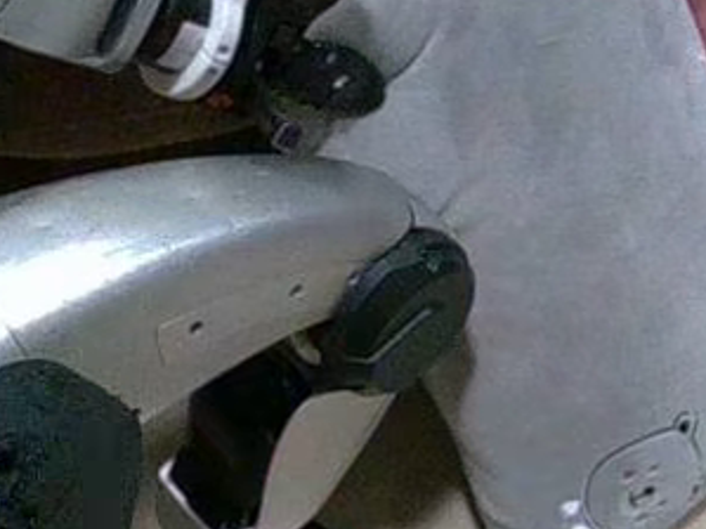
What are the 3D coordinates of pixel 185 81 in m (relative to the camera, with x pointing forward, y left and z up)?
(0.424, 0.072, 0.078)

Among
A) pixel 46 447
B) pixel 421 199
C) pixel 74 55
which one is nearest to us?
pixel 46 447

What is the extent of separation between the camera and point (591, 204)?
20.96 inches

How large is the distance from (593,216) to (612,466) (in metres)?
0.166

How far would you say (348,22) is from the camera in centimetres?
46.5

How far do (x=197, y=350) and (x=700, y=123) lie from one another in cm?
34.1

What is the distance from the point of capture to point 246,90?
0.448 metres

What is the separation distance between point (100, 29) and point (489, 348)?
11.16 inches

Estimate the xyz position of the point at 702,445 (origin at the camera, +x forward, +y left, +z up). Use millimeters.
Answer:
(602, -223, -116)

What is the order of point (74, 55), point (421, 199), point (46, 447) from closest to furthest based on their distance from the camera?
point (46, 447) → point (74, 55) → point (421, 199)

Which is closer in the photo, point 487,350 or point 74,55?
point 74,55

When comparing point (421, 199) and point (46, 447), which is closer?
point (46, 447)

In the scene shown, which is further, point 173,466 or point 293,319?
point 173,466

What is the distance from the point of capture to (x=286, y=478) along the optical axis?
1.706 feet

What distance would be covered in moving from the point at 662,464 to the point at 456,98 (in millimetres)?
273

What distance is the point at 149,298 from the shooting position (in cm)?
34.3

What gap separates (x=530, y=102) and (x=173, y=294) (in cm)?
23.9

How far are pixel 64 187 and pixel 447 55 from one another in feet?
0.694

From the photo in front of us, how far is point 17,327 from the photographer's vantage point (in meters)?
0.307

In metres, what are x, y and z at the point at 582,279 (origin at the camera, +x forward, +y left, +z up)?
(0.545, -0.130, -0.009)

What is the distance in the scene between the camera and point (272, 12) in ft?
1.417

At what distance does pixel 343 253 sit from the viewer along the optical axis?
1.380 feet

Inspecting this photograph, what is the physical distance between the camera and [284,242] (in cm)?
38.6
